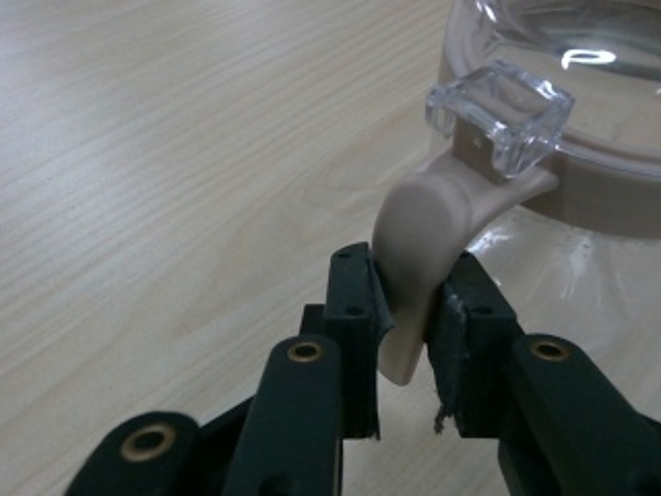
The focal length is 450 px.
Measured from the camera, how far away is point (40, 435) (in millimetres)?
150

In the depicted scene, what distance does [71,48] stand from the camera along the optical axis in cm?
29.0

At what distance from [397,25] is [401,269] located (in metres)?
0.237

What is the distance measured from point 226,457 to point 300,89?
216mm

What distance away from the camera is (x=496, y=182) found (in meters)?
0.091

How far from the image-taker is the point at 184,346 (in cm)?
16.4

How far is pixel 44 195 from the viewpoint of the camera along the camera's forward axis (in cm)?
21.5

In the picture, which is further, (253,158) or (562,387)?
(253,158)

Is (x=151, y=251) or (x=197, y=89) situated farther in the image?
(x=197, y=89)

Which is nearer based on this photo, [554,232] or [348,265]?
[348,265]

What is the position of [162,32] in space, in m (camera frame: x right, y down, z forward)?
(-0.107, -0.139, 0.295)

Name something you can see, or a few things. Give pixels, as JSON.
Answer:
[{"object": "clear lid", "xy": [639, 71]}]

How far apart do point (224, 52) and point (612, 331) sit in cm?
25.3

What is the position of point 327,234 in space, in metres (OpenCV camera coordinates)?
(-0.001, -0.006, 0.187)

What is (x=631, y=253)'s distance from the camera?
0.555 feet

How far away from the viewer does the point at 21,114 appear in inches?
9.94

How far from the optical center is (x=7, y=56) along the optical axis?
28.8 centimetres

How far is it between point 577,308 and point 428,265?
0.327 ft
